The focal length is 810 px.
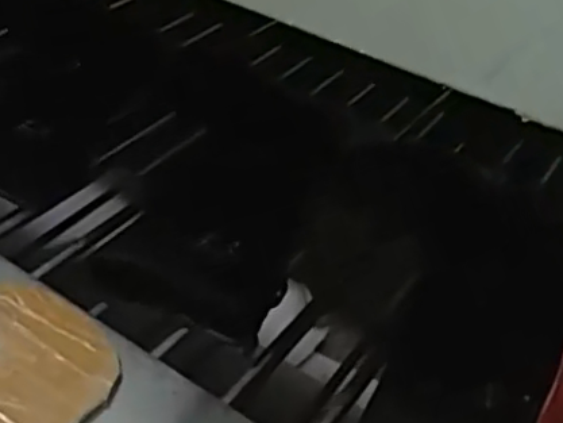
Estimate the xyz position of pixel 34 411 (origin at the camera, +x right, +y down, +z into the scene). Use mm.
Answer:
(-152, 121, 507)

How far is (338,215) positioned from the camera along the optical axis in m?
0.705

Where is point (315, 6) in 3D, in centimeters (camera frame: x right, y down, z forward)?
(1.6, -9.8, 38.1)

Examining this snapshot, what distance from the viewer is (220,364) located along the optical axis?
0.607 m

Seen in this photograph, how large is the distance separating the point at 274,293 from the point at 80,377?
16.1cm

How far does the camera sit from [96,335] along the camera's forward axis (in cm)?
56.9

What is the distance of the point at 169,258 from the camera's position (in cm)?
63.3

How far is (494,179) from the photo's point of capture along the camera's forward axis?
26.13 inches

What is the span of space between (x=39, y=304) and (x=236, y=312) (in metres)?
0.143

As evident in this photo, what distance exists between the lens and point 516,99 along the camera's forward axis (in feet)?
1.145

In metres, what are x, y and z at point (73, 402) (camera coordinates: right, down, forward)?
(-0.130, 0.117, 0.514)

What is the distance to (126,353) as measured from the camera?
56.8 centimetres

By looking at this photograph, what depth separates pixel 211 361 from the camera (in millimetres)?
608

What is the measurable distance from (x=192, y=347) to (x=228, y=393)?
4.7cm

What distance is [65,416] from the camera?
1.656ft

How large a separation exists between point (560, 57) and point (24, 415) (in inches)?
14.65
